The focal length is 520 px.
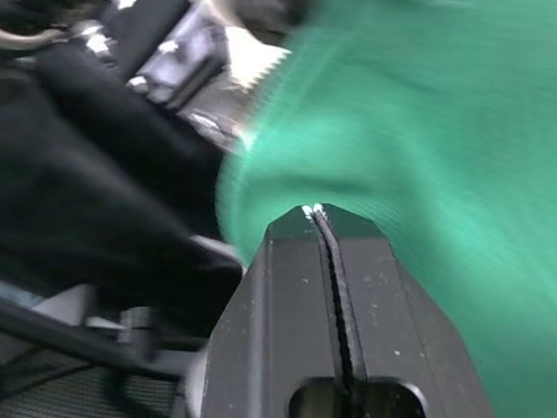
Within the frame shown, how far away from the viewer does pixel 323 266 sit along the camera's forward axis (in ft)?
0.232

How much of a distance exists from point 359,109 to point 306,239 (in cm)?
5.6

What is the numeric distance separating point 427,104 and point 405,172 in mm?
18

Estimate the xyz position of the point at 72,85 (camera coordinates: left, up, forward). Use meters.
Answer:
(0.337, 0.201, 0.816)

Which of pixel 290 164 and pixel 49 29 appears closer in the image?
pixel 290 164

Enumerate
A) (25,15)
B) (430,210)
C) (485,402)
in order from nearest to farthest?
(485,402), (430,210), (25,15)

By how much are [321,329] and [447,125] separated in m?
0.076

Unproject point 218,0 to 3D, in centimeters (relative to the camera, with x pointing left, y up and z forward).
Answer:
(1.9, 6.4, 15.3)

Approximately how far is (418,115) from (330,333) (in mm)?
74

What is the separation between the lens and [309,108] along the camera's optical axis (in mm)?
123

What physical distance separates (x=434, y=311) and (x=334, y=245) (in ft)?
0.053

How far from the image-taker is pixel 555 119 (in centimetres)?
11.6

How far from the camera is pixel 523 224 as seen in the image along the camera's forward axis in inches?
4.34

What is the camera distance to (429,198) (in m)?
0.117

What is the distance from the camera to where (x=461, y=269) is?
112 mm

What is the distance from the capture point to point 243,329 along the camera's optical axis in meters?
0.065

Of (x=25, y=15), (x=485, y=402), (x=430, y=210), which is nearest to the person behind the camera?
(x=485, y=402)

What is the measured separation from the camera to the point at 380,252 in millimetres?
73

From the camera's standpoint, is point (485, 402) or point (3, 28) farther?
point (3, 28)

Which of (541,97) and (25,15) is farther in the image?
(25,15)

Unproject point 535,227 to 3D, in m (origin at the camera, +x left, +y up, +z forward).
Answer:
(-0.055, -0.004, 0.110)

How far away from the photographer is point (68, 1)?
0.729 feet
